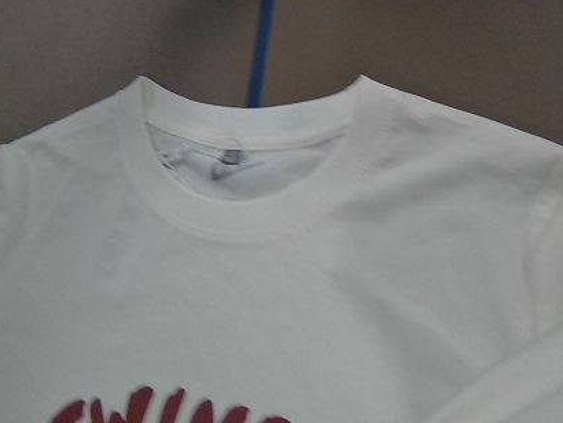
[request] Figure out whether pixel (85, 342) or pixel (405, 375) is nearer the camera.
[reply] Pixel (405, 375)
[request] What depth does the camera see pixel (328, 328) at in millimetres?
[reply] 358 mm
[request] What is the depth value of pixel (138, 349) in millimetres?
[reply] 409 mm
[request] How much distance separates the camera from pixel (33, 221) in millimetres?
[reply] 473 mm
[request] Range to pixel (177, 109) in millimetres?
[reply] 438 mm
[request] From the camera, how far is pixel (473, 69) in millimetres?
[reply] 352 mm
